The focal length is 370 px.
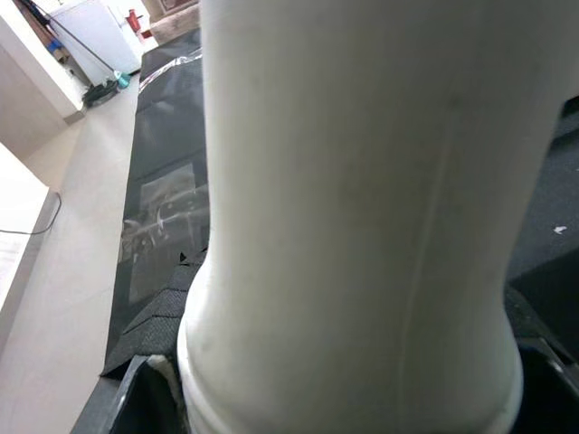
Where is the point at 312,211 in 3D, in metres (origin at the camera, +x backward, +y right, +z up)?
(-0.053, 0.003, 0.001)

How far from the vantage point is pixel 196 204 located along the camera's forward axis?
0.989 feet

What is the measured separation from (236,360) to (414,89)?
0.165 feet

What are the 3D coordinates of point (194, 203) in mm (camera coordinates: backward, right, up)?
(-303, -81, 12)

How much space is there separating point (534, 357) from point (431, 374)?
1.9 centimetres

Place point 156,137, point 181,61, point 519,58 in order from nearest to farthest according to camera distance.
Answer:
1. point 519,58
2. point 156,137
3. point 181,61

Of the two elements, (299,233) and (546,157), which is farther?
(546,157)

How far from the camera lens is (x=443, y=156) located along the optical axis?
0.161ft

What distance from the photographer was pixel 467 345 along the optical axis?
6.1 centimetres

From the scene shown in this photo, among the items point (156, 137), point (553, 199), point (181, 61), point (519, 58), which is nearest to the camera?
point (519, 58)

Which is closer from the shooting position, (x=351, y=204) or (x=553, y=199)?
(x=351, y=204)

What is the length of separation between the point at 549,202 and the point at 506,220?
160 mm

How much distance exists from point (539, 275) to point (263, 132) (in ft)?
0.550

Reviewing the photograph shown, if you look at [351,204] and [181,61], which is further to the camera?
[181,61]

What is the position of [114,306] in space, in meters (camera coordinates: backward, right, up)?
(-0.251, -0.122, -0.060)

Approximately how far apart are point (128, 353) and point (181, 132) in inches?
15.06

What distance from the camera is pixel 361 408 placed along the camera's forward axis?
0.059 metres

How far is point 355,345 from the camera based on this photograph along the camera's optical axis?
2.28 inches

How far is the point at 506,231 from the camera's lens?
62 mm

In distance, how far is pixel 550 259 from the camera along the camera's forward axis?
168mm

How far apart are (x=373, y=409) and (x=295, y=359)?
1.5 cm

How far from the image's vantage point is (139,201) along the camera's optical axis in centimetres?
33.8

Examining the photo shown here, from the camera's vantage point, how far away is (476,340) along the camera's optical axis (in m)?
0.062
